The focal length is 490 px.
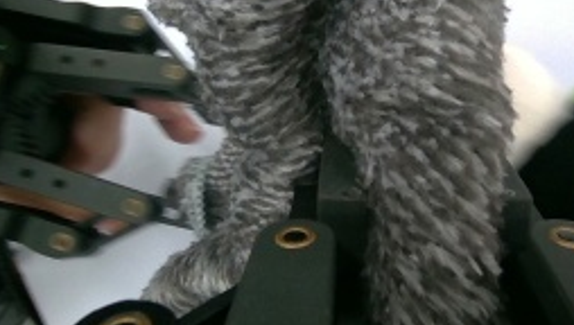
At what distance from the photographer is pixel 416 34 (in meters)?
0.07

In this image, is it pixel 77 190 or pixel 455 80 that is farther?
pixel 77 190

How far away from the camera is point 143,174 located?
33.1cm

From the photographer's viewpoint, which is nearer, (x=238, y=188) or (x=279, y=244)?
(x=279, y=244)

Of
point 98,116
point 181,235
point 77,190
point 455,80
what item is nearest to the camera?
point 455,80

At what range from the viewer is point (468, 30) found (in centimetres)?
7.1

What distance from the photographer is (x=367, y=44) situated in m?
0.08

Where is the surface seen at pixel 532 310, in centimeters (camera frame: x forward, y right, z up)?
(6.8, 3.6, -2.2)

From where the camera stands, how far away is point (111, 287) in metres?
0.32

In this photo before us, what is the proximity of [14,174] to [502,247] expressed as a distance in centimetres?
17.5

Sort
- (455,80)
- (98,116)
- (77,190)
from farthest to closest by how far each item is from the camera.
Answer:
(98,116)
(77,190)
(455,80)

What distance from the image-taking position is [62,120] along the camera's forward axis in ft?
0.71

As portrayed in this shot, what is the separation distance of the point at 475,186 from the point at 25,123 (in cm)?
18.2

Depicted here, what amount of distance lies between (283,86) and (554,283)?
0.06 m

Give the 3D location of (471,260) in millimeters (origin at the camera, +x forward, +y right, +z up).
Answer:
(71, 27, -15)

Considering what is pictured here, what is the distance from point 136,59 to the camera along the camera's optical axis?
0.20m

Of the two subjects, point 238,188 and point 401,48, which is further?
point 238,188

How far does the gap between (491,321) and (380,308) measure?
0.02 meters

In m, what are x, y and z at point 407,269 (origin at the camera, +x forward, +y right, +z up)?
(0.073, 0.018, -0.016)

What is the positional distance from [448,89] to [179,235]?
25.3cm

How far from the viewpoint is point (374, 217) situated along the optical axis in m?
0.08

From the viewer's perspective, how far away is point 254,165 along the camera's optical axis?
10.7cm
